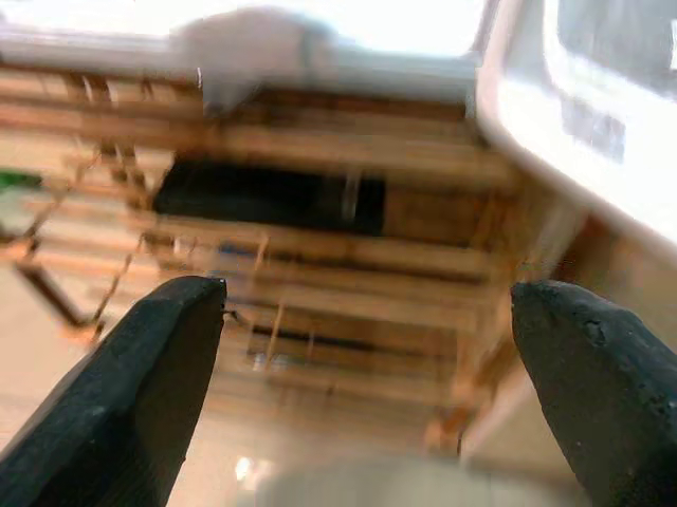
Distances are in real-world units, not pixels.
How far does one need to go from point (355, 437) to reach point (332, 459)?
0.06 m

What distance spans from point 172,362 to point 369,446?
0.86 meters

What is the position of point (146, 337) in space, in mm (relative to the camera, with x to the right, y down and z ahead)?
(-30, 14, 66)

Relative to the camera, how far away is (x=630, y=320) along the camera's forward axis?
0.236ft

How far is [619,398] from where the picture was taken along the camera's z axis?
6.4 centimetres

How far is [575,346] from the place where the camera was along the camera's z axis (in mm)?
74

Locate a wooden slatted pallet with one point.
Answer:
(316, 264)

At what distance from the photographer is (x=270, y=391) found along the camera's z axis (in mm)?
870

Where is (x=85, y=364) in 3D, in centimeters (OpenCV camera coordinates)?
(-3.7, 1.7, 6.3)

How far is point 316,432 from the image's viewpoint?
0.85 meters

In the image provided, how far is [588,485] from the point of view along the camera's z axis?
7.3 cm

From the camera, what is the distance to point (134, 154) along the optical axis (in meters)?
0.55

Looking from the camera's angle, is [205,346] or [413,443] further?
[413,443]

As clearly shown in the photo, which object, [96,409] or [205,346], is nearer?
[96,409]

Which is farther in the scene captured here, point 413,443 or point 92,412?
point 413,443

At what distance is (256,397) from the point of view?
868mm
